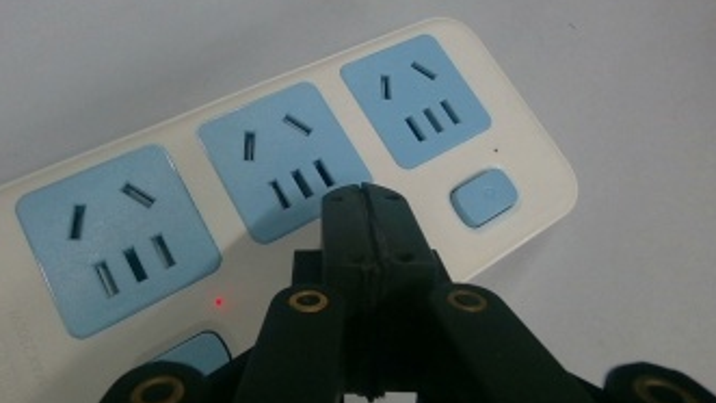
**Question:** To get the strip onto the small red light, is the required image direction down or up?
**Answer:** down

**Question:** Getting the small red light to the blue switch means moving it which way on screen, right or left?
**Answer:** right

**Question:** Is the blue switch on the right-hand or left-hand side of the strip in this picture?
**Answer:** right

**Question:** Based on the image, is the blue switch less than 2.4 cm across?
**Answer:** yes

**Question:** To reach the blue switch, which vertical direction in the picture must the small red light travel?
**Answer:** up

